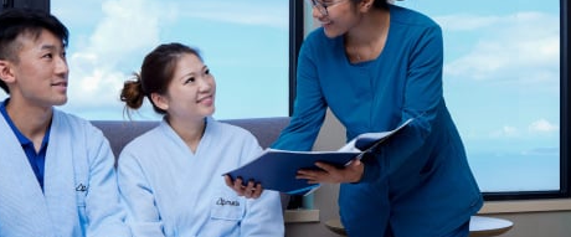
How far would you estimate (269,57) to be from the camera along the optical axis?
2675 millimetres

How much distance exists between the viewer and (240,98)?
2620 mm

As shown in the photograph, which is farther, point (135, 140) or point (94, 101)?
point (94, 101)

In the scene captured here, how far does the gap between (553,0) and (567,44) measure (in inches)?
8.0

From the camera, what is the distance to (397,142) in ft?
5.18

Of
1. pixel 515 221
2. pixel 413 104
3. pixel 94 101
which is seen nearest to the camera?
pixel 413 104

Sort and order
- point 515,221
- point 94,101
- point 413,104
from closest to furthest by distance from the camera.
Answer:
1. point 413,104
2. point 94,101
3. point 515,221

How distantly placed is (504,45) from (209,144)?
1717 millimetres

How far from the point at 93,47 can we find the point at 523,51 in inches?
72.7

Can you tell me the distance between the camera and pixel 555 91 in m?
3.21

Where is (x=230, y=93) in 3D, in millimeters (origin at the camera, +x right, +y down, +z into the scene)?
(-205, -92, 2602)

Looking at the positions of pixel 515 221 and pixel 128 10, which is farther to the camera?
pixel 515 221

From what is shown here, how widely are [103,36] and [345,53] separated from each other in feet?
3.21

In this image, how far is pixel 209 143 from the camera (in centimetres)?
186

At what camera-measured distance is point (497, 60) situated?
308 cm

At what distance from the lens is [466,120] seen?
3.02 m

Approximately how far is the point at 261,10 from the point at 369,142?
1312 mm

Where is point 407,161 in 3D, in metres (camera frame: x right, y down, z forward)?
(0.29, 0.10, 1.69)

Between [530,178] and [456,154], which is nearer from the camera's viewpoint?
[456,154]

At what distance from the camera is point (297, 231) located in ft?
8.19

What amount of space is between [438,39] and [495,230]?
2.39ft

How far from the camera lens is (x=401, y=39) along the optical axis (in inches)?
67.0

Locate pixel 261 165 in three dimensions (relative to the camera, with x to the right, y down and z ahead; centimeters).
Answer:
(-5, 10, 152)
